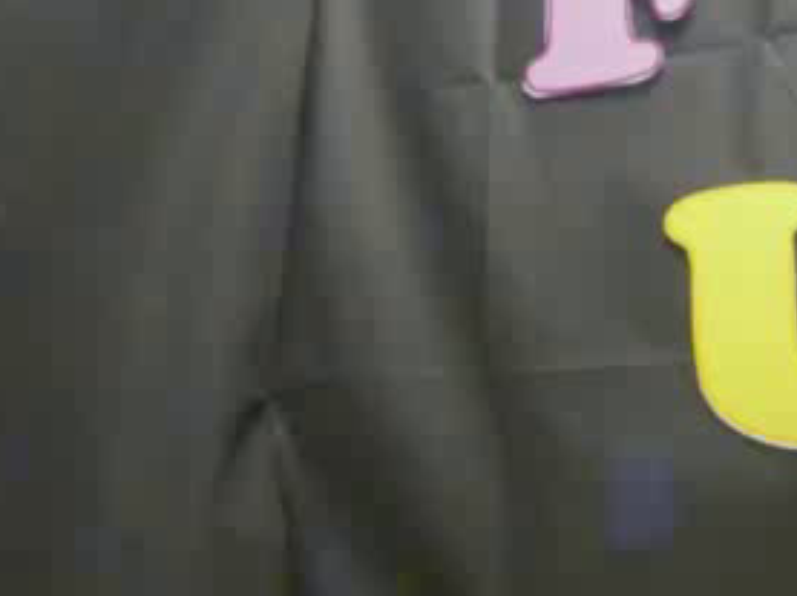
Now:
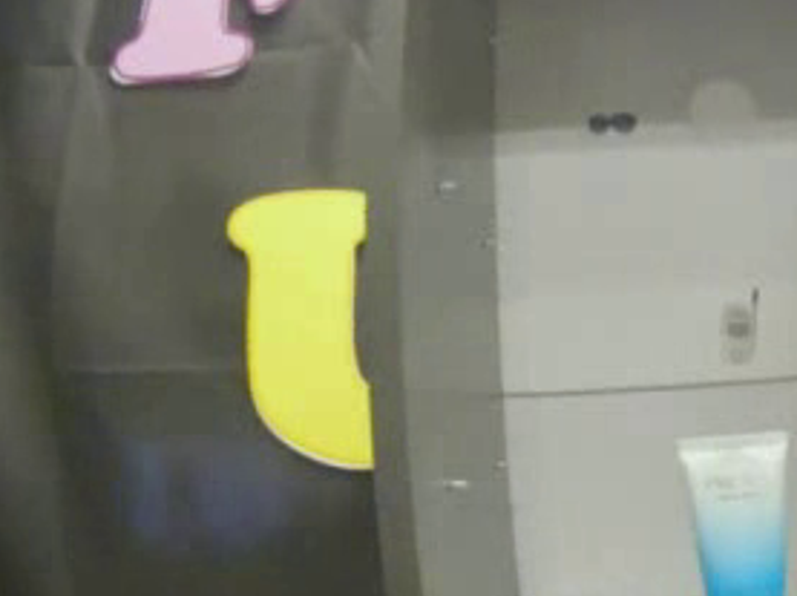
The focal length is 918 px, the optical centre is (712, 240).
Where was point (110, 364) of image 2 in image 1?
[555, 362]
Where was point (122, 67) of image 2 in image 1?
[533, 81]
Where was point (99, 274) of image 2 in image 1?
[537, 279]
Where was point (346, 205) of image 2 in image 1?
[785, 196]
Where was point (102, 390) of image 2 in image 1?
[546, 387]
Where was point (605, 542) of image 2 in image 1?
out of view
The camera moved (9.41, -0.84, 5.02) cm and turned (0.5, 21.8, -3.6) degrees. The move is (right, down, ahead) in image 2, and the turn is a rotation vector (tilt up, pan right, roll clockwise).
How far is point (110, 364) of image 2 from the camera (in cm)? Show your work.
Same point in image 1: (555, 362)
Lens distortion: too large to triangulate
Depth ≈ 84.2 cm
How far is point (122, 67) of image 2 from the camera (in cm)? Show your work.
Same point in image 1: (533, 81)
Lens distortion: too large to triangulate
Depth ≈ 93.5 cm
